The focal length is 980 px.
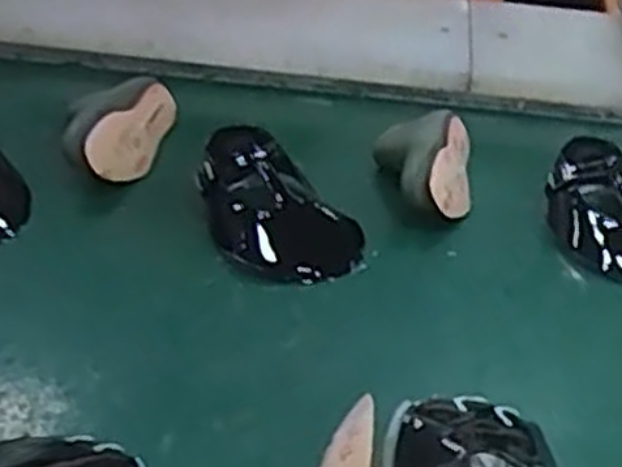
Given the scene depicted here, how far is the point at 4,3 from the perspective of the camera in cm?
136.1

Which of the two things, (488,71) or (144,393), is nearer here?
(144,393)

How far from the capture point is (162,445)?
70.6cm

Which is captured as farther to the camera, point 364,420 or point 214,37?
point 214,37

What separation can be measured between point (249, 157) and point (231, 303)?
0.154 metres

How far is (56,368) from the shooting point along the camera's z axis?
2.534 ft

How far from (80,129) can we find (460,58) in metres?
0.505

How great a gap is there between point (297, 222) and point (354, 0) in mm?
554

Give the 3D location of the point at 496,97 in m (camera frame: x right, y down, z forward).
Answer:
(0.223, -0.164, 1.173)

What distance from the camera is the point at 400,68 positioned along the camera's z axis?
1.234 m

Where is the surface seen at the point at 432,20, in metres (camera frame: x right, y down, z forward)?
(0.159, -0.277, 1.282)

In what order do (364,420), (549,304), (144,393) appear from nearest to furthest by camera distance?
(364,420) → (144,393) → (549,304)

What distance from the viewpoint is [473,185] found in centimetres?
101.5

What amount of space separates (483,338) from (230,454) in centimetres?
23.3

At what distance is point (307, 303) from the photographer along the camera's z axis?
2.785 feet

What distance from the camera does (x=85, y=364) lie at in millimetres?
776

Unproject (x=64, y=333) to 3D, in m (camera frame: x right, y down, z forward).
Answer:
(-0.196, 0.081, 0.815)

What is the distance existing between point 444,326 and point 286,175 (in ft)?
0.824

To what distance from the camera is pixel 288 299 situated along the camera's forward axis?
2.801ft

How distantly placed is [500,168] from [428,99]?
14.4 centimetres

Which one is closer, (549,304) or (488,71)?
(549,304)

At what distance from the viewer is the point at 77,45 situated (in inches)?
50.64

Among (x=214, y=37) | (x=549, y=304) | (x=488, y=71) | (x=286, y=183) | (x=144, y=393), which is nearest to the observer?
(x=144, y=393)
